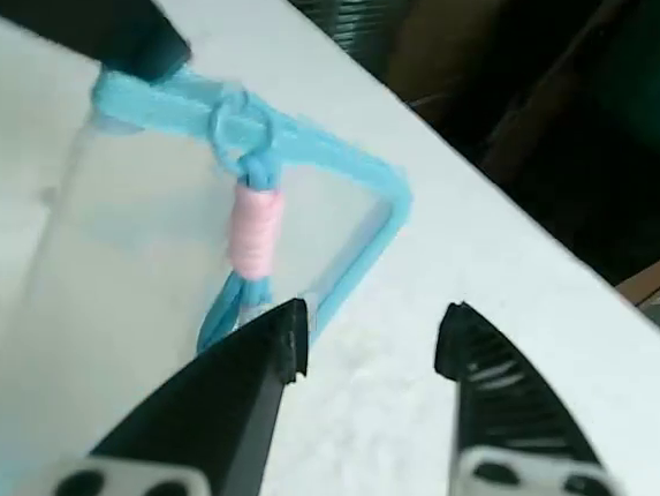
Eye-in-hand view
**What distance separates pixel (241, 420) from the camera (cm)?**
Roughly 9 centimetres from the viewpoint.

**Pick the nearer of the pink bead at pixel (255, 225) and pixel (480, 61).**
The pink bead at pixel (255, 225) is the nearer one.

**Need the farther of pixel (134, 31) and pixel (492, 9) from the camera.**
Pixel (492, 9) is further away.

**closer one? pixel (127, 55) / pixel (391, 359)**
pixel (127, 55)

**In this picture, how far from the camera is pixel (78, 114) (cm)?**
42 centimetres.

